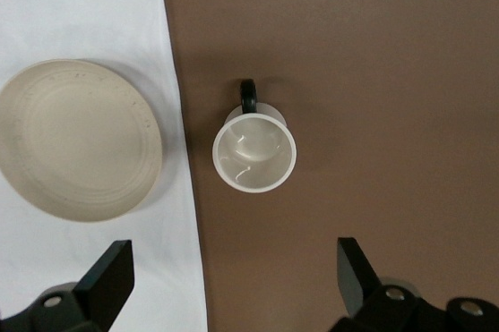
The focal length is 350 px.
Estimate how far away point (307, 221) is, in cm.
50.9
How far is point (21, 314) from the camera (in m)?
0.105
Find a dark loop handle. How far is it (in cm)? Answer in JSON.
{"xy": [249, 99], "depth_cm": 40.3}
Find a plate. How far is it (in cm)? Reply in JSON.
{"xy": [75, 134], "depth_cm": 46.7}
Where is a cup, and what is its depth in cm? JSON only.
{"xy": [254, 146], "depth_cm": 47.8}
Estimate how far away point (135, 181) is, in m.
0.480
